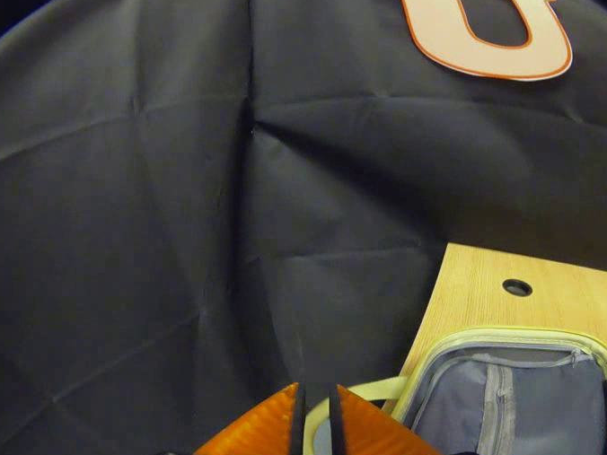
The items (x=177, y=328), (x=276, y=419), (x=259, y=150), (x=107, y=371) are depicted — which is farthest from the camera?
(x=259, y=150)

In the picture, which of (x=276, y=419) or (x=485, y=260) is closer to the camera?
(x=276, y=419)

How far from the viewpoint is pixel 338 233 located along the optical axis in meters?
0.631

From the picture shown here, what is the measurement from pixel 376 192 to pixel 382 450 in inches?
22.03

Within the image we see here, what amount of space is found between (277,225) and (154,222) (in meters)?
0.273

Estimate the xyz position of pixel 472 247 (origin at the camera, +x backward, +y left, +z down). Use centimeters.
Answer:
(-54.2, -36.2, 3.7)

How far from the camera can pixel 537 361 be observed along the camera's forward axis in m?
0.191

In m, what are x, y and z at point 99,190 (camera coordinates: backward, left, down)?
(-0.352, 0.306, -0.075)

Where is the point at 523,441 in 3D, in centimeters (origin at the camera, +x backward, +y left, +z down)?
(-11.4, -17.9, 18.9)

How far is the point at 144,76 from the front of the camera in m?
0.360

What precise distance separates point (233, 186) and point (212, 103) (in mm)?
200

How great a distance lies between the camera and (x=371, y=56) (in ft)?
1.417

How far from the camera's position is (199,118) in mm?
477

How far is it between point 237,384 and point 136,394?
0.279 m

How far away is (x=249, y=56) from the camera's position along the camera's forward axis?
0.518 metres

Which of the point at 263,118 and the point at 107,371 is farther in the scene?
the point at 263,118

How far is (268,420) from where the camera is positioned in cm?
8.7

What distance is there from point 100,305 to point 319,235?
0.468m

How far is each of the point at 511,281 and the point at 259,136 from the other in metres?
0.601

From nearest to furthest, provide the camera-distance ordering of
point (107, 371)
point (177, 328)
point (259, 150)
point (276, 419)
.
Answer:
point (276, 419) < point (107, 371) < point (177, 328) < point (259, 150)

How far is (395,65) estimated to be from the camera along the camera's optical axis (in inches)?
16.66

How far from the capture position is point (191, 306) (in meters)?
0.516
